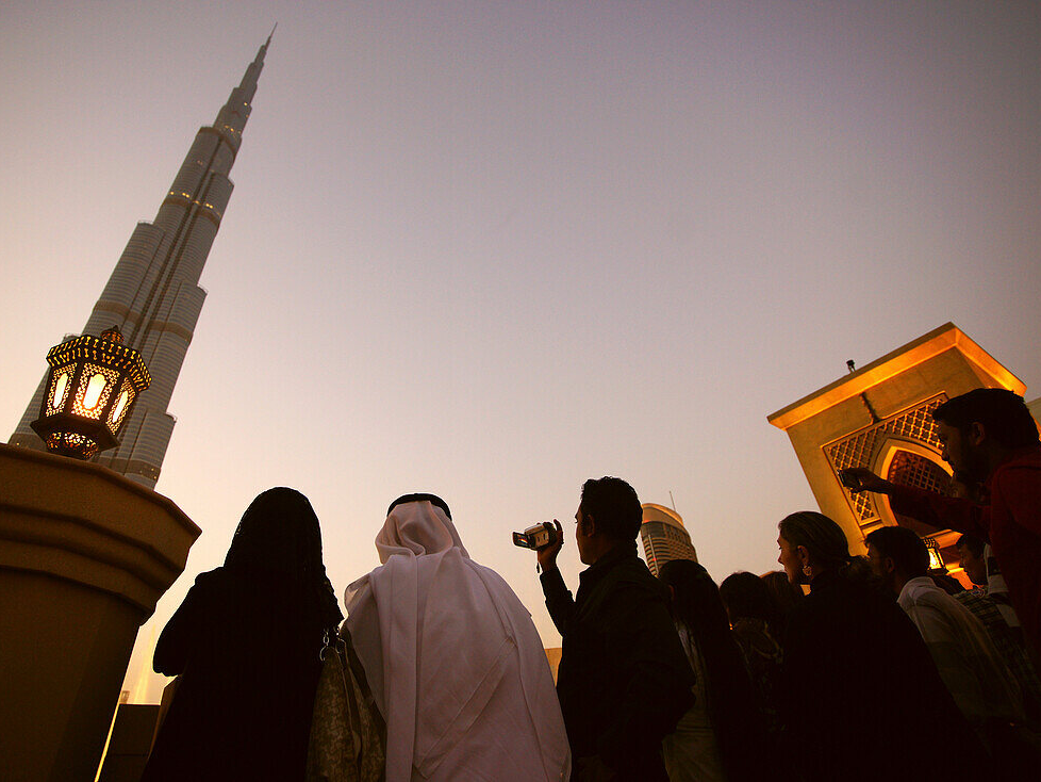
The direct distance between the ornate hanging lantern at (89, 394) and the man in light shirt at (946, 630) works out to 13.4 ft.
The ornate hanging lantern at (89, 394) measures 1.7 ft across.
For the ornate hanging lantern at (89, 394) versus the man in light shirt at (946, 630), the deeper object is the ornate hanging lantern.
